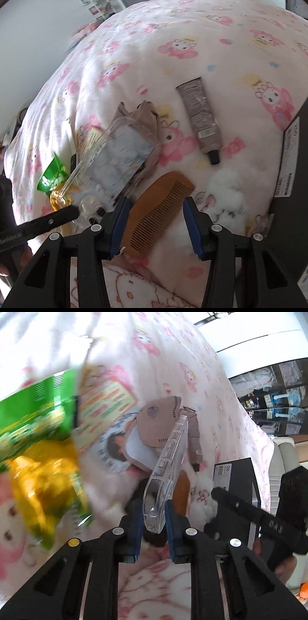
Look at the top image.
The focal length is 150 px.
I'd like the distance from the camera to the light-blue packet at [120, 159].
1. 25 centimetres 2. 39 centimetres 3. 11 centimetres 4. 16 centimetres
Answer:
4. 16 centimetres
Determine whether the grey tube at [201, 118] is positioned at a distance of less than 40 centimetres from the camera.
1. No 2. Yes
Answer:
2. Yes
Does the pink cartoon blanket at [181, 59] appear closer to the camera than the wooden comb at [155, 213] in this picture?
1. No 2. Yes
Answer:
1. No
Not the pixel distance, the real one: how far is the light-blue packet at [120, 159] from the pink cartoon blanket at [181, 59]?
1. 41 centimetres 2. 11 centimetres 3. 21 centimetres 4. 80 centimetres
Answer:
3. 21 centimetres
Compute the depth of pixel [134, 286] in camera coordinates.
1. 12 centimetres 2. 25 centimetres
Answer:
1. 12 centimetres
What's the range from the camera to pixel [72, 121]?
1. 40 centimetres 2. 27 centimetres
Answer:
2. 27 centimetres
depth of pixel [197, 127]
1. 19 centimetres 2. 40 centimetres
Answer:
1. 19 centimetres
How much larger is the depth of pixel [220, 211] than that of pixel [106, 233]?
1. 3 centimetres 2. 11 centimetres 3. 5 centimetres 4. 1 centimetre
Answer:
3. 5 centimetres
